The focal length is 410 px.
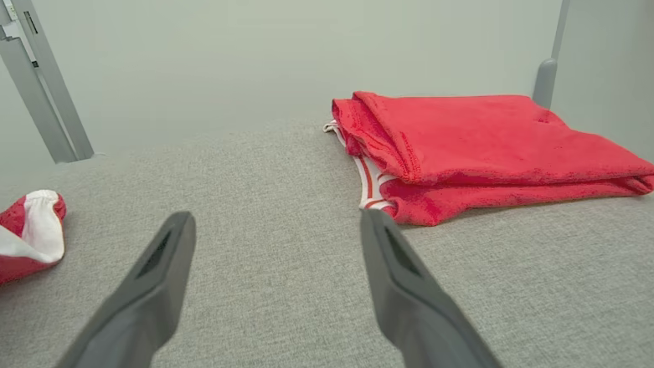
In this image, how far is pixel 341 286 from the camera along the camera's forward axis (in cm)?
24.8

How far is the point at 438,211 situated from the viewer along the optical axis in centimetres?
29.2

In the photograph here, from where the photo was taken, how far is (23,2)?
22.78 inches

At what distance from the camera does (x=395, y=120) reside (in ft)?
1.215

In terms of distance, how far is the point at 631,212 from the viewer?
1.007 ft

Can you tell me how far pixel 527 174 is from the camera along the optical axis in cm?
30.9

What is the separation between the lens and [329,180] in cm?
34.5

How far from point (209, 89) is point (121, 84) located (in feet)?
0.510

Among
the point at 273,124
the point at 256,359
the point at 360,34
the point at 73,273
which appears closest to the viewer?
the point at 256,359

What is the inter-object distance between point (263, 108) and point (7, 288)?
1.937 ft

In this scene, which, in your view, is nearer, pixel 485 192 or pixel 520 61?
pixel 485 192

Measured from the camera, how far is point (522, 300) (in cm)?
23.9

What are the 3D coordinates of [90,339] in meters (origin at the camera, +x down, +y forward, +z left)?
(0.026, 0.064, 0.039)

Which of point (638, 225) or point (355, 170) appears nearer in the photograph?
point (638, 225)

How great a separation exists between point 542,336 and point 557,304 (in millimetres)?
25

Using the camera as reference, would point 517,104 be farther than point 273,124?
No

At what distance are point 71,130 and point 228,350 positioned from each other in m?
0.661

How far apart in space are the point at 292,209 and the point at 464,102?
205mm

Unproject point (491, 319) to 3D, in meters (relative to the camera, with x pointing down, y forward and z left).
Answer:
(0.071, 0.229, -0.084)

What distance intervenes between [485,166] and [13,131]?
755 millimetres

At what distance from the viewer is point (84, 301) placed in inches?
9.41

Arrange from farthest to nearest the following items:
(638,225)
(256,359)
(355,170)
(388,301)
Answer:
1. (355,170)
2. (638,225)
3. (256,359)
4. (388,301)

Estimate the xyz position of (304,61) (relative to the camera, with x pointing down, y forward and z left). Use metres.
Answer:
(-0.226, 0.769, 0.043)
